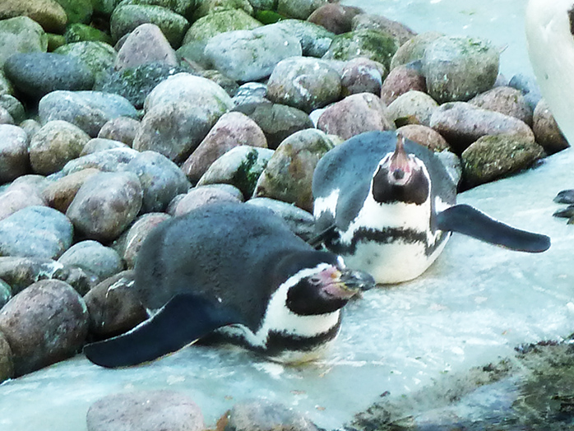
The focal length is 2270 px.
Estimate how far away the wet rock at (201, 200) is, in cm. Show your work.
Edges: (167, 209), (241, 192)
True size ≈ 25.8 cm
Size in the image = √((241 − 167)² + (209 − 192)²) = 76 px
Distance = focal length × true size / size in the image = 2270 × 25.8 / 76 = 770.6 cm
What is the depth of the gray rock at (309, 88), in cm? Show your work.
Edges: (266, 87), (342, 87)
True size ≈ 33.8 cm
Size in the image = 342 − 266 = 76 px
Distance = focal length × true size / size in the image = 2270 × 33.8 / 76 = 1009.6 cm
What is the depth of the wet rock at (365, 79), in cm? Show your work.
Edges: (341, 75), (383, 75)
True size ≈ 19.7 cm
Size in the image = 383 − 341 = 42 px
Distance = focal length × true size / size in the image = 2270 × 19.7 / 42 = 1064.7 cm
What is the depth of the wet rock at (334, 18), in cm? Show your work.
Edges: (311, 13), (361, 13)
True size ≈ 28.1 cm
Size in the image = 361 − 311 = 50 px
Distance = focal length × true size / size in the image = 2270 × 28.1 / 50 = 1275.7 cm
